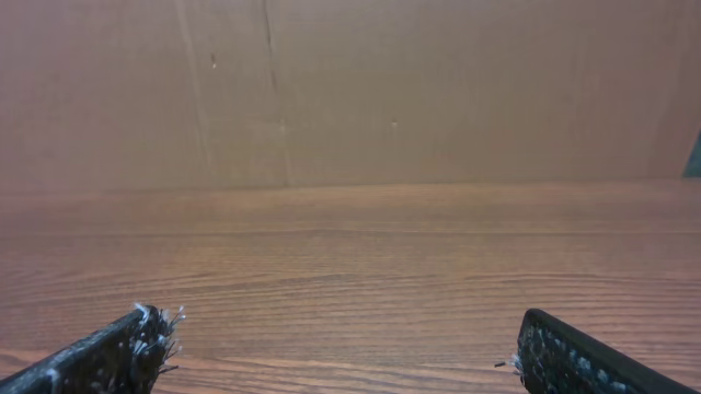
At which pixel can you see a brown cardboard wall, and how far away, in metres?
[351,89], 0.573 metres

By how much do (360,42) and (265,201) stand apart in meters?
0.30

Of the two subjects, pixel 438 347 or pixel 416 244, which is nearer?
pixel 438 347

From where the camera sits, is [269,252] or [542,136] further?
[542,136]

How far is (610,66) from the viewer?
20.54 inches

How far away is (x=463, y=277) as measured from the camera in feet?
1.27

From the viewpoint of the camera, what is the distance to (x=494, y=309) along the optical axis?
34.3 centimetres

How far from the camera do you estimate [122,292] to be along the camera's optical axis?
405 mm

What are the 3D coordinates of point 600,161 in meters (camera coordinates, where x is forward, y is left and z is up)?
(0.581, -0.418, 0.055)

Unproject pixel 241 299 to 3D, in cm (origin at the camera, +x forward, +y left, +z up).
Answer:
(38.1, 11.4, -11.2)

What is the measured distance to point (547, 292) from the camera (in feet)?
1.18

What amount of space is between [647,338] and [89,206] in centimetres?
79.8

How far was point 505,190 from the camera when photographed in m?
0.58

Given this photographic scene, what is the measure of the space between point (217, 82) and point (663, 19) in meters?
0.67

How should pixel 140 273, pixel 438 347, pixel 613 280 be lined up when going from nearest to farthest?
pixel 438 347, pixel 613 280, pixel 140 273

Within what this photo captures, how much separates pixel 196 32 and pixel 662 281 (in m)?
0.69

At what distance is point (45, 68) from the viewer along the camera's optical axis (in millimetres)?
608

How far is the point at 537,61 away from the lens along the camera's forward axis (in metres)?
0.53
